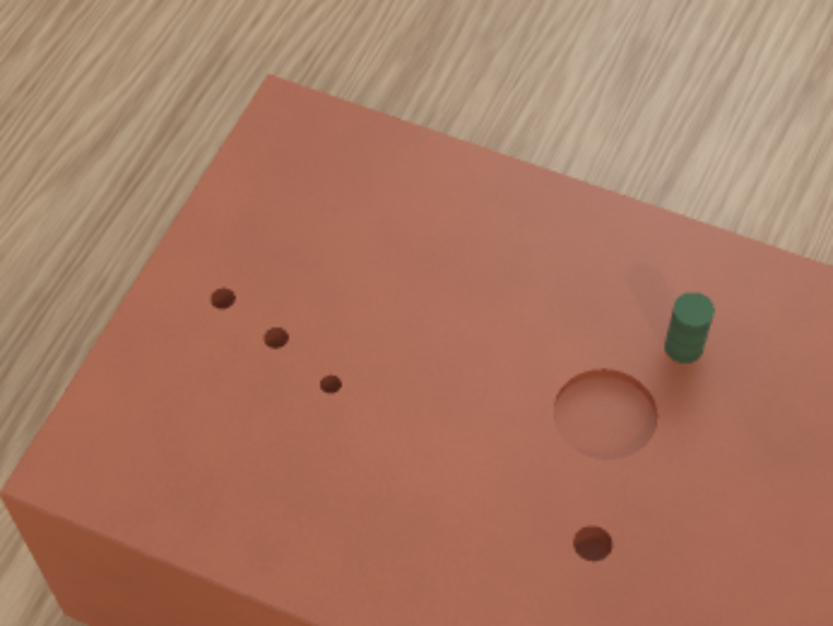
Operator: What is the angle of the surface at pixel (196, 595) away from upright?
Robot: ~0°
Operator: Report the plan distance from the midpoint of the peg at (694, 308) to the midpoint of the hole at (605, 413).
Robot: ~1 inch
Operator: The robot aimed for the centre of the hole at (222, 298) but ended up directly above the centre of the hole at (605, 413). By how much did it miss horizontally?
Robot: ~3 inches
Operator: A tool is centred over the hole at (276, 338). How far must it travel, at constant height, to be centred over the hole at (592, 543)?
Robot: ~3 inches
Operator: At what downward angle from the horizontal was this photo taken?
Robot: ~57°
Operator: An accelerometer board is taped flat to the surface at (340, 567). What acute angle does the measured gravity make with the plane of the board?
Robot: ~90°
